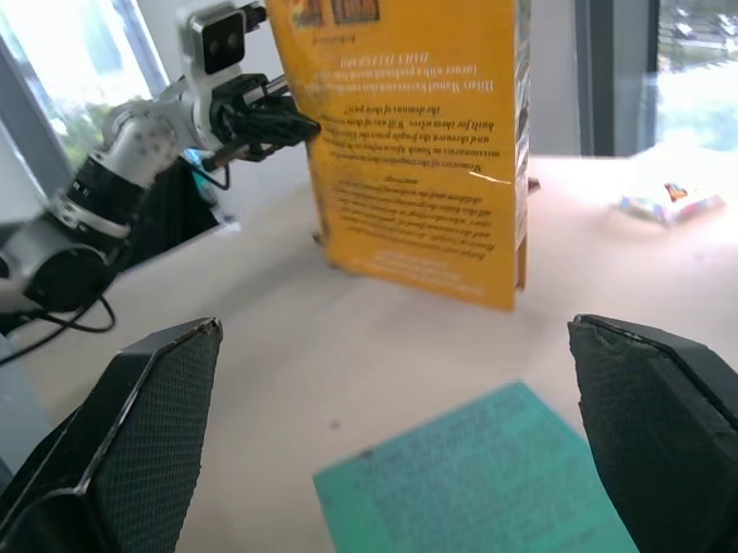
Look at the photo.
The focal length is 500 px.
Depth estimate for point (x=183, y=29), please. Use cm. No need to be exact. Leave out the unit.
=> 35
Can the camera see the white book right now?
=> No
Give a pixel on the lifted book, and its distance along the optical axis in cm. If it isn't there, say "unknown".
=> (x=418, y=145), 34 centimeters
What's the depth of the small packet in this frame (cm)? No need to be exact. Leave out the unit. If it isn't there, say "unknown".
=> 51
